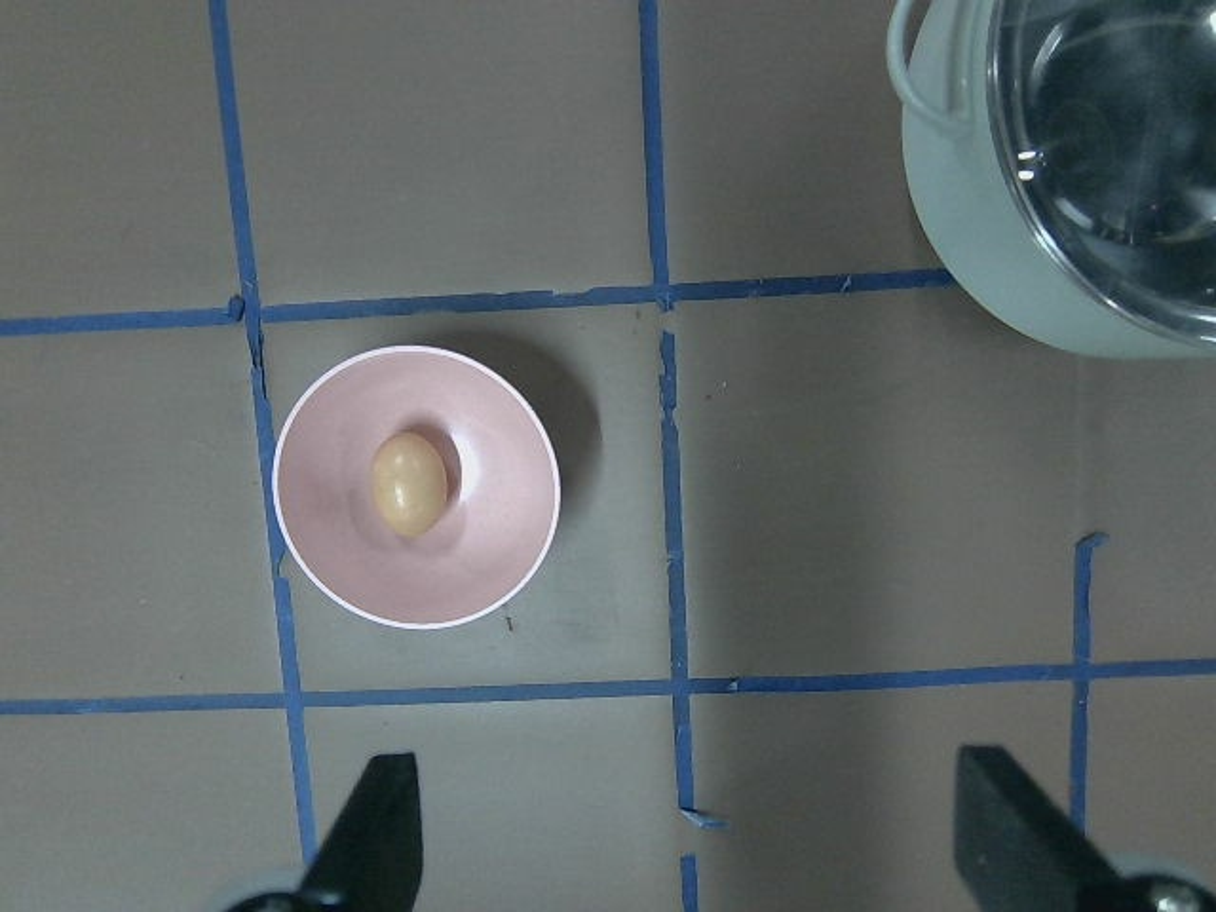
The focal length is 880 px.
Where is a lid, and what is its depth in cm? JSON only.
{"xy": [1099, 84], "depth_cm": 43.2}
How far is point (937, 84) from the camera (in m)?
0.384
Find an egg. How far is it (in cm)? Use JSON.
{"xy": [407, 466], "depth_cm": 48.1}
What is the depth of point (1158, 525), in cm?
50.5
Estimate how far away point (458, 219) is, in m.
0.497
